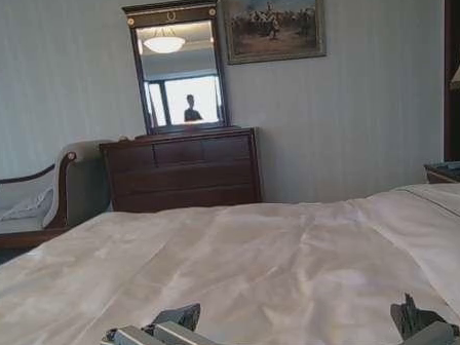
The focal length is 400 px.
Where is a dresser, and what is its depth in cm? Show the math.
Pixel: (201, 167)
Endpoints: (109, 178), (257, 163)
Size in pixels = √((257 − 109)² + (178 − 163)²) = 149 px
True size ≈ 113.0 cm
Depth = focal length × true size / size in pixels = 400 × 113.0 / 149 = 303.4 cm
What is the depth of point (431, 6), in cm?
315.8
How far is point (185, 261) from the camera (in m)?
0.985
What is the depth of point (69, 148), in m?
2.773
